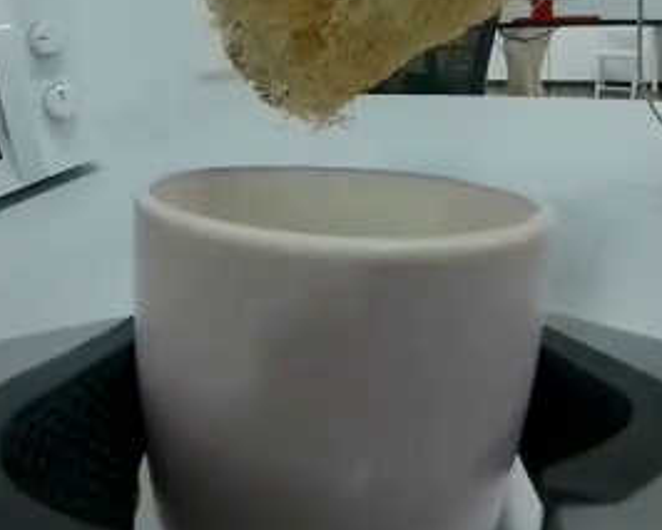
Along the viewing direction, how far away is the cup near x=344, y=371 (inches)? -> It's roughly 2.8 inches from the lens.
For this image, determine the depth of the point at x=197, y=289. [inches] -> The depth is 2.9 inches.
What is the depth separation between the point at x=282, y=307 and the point at x=80, y=235, the farther of the two (inches)? -> Something like 8.5 inches.
What's the as-the-crow-flies distance from the point at x=282, y=307 to the cup near x=344, y=371 (inches)? -> Best guess: 0.6 inches.
Can you tell how far the point at x=573, y=242 is from the camera (inches)? -> 8.2 inches, roughly.
Guess how far the point at x=444, y=80 is from the lens. [inches] -> 29.5 inches from the camera.
